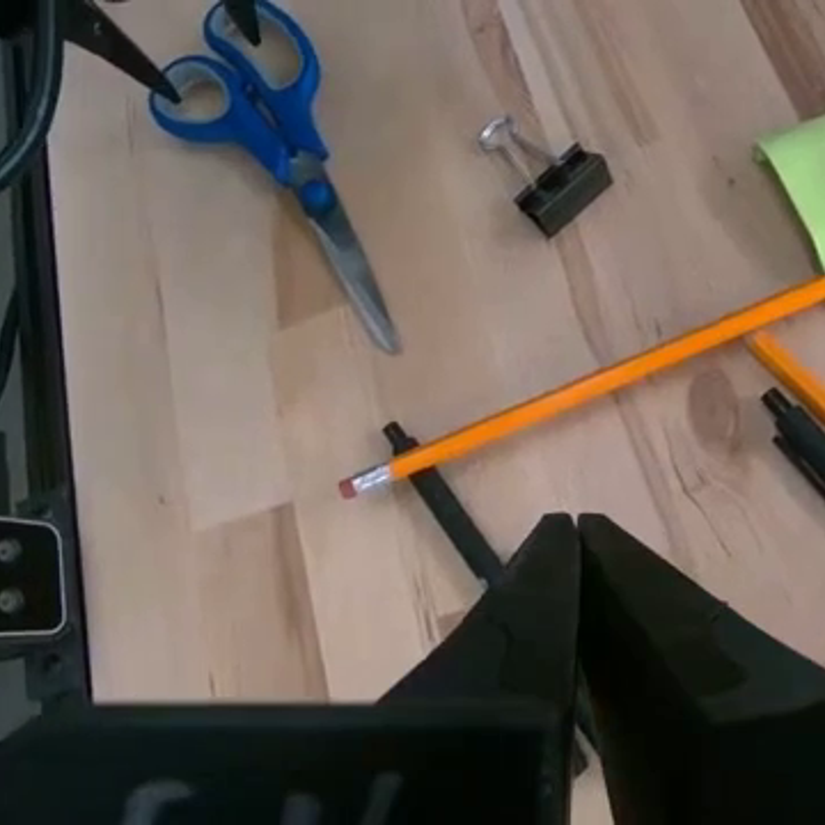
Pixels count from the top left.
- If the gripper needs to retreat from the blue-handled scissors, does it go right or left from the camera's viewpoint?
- right
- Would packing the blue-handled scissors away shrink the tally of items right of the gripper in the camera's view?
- no
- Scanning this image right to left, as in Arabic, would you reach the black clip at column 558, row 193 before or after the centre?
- before
